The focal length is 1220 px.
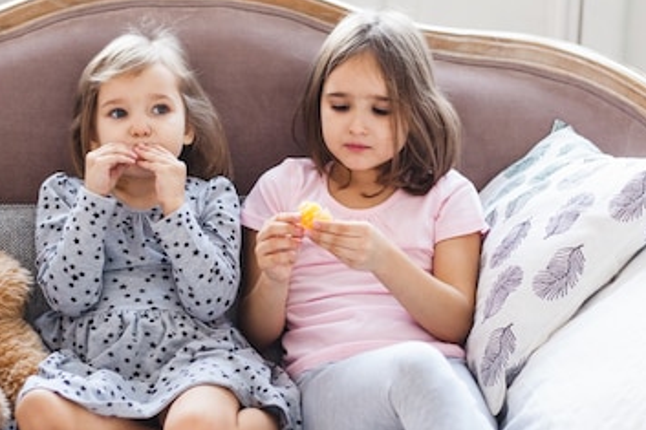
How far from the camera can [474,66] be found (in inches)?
81.7

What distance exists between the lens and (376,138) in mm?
1822

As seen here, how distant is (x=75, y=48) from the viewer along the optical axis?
78.4 inches

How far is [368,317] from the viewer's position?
1.79 metres

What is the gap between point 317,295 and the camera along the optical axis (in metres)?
1.84

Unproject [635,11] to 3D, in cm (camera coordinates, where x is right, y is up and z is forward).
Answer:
(76, 49, 292)

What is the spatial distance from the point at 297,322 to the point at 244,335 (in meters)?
0.09

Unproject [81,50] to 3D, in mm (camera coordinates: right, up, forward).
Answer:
(-394, 269, 1992)

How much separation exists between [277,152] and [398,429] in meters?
0.60

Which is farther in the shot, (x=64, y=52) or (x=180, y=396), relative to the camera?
(x=64, y=52)

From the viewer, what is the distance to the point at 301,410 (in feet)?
5.61

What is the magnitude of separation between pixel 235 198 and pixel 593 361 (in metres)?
0.62

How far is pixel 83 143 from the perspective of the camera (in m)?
1.88

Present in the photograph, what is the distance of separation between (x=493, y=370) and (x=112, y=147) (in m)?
0.62

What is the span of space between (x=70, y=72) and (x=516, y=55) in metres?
0.75

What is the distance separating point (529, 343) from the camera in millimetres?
1659

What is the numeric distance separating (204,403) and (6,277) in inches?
15.5

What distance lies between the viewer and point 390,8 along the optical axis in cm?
285

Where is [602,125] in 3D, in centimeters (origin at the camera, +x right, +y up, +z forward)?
(47, 15, 202)

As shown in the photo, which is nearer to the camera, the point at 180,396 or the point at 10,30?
the point at 180,396
